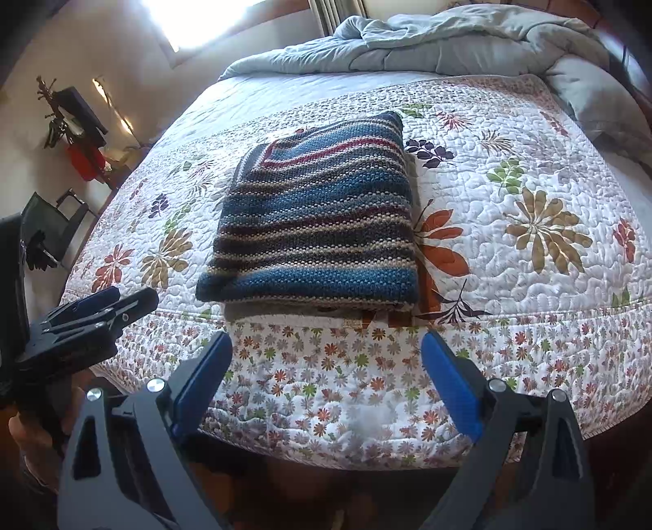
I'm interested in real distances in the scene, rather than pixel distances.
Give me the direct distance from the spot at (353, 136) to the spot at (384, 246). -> 16.9 centimetres.
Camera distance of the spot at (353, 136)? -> 29.9 centimetres.
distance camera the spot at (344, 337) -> 24.7 centimetres.
